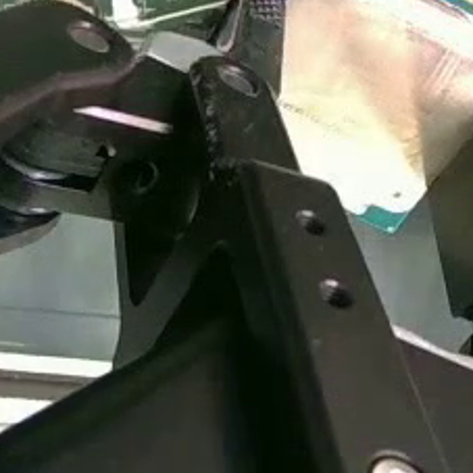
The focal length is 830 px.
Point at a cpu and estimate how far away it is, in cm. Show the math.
Pixel: (386, 86)
Edges: (281, 27), (467, 138)
Apparent size = sqrt((467 - 281)^2 + (138 - 27)^2) = 217 px
True size: about 3.8 cm
Distance = focal length * true size / apparent size = 830 * 3.8 / 217 = 14.5 cm
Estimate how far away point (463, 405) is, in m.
0.082
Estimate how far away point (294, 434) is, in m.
0.065
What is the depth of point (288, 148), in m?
0.103
